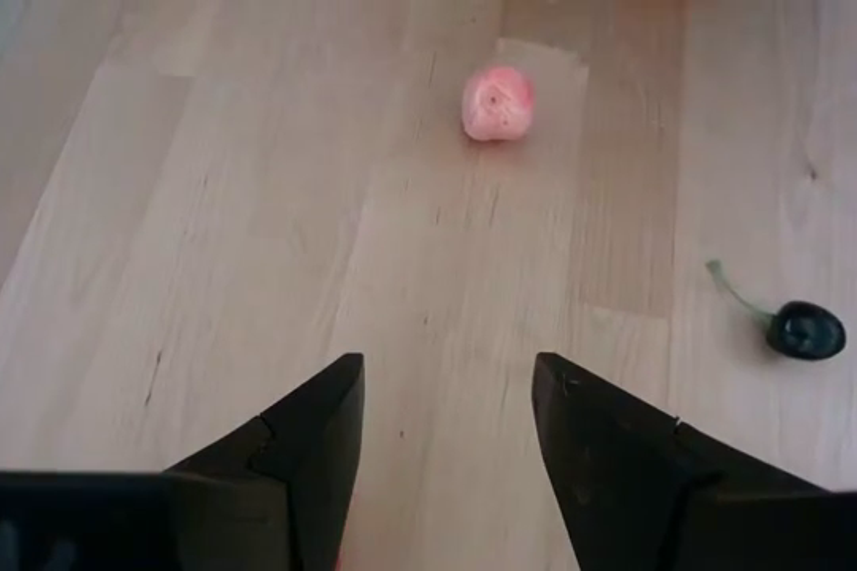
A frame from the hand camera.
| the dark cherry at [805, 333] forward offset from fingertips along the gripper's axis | 0.09 m |
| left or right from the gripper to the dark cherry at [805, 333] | right |
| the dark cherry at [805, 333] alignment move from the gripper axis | right 0.15 m; down 0.03 m |
